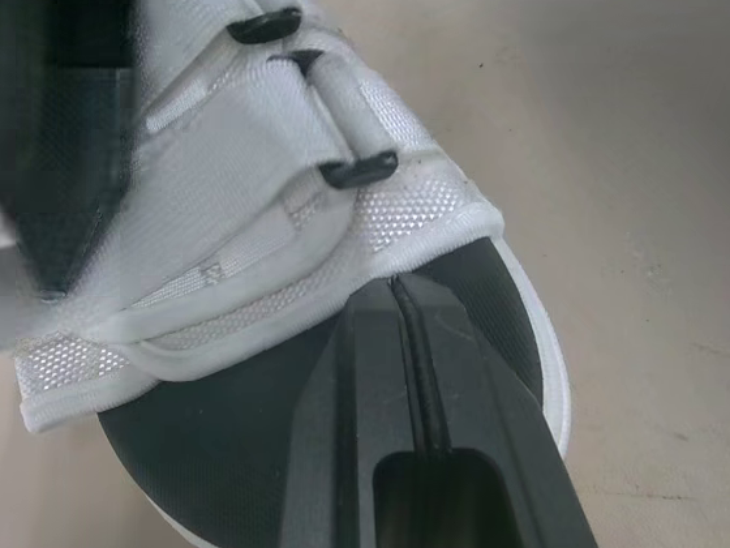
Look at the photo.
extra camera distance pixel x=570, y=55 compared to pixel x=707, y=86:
2.2 centimetres.
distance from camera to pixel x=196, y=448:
10.2 centimetres.
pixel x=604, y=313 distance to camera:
10.9 centimetres.
